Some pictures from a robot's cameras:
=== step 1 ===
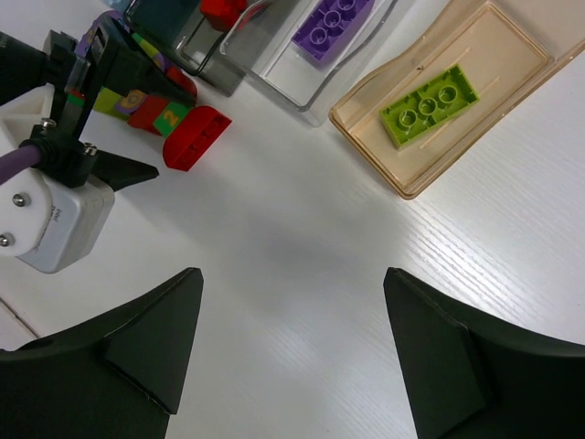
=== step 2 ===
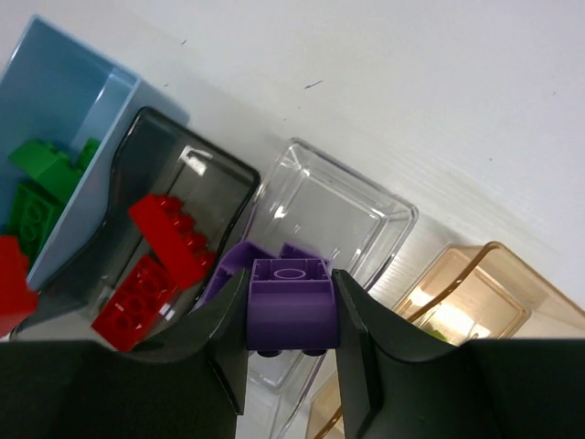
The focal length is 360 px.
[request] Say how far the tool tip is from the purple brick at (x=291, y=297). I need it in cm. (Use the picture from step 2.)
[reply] ~2.6 centimetres
